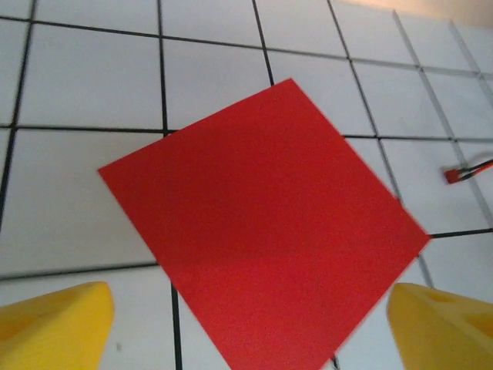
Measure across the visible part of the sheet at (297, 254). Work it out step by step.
Actual span ~ 19.3 cm
Edge pixels: (204, 119), (351, 333)
Apparent span = sqrt((351 - 204)**2 + (333 - 119)**2) = 260 px
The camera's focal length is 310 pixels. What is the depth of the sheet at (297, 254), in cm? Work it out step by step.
Distance = focal length * actual span / apparent span = 310 * 19.3 / 260 = 23.0 cm
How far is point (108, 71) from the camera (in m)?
0.24
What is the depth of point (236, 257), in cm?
21.0
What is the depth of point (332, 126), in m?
0.28
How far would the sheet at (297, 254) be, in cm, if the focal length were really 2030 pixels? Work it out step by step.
Distance = focal length * actual span / apparent span = 2030 * 19.3 / 260 = 150.7 cm
